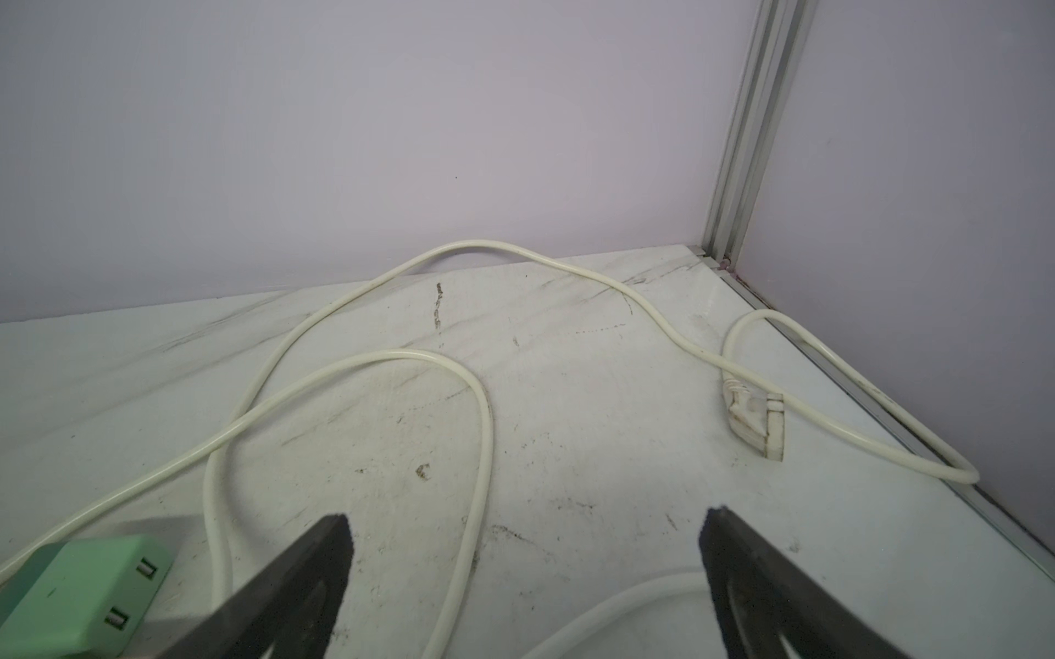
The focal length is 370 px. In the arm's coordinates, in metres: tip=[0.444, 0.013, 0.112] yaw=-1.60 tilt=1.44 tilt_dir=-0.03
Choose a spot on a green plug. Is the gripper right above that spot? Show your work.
Green plug: at (87, 598)
Spot straight below the gripper: below the image
Gap right in the image ≈ -0.182 m
Gap up in the image ≈ 0.019 m
Image right, in the arm's axes = (cos(yaw), sin(yaw)) = (cos(-1.60), sin(-1.60)) = (-0.029, -1.000)
Image up, in the arm's axes = (-sin(yaw), cos(yaw)) = (1.000, -0.029)
Move = gap right * image right + gap up * image up = -0.182 * (-0.029, -1.000) + 0.019 * (1.000, -0.029) = (0.024, 0.181) m
Goal = tip + move = (0.444, 0.013) + (0.024, 0.181) = (0.468, 0.194) m
Distance to move = sqrt(0.024^2 + 0.181^2) = 0.183 m
Lined up (within 0.02 m)? 0.183 >= 0.02, so no
